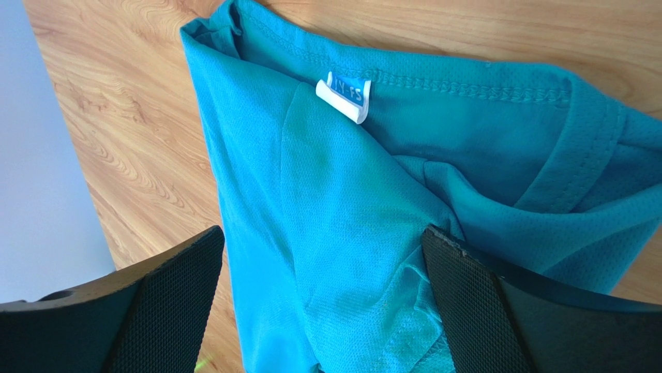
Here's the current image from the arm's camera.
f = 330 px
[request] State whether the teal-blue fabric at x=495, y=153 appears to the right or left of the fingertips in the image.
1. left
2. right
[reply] 2
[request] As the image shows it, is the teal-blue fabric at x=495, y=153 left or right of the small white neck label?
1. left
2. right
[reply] 2
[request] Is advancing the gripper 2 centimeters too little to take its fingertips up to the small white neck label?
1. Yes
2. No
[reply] 1
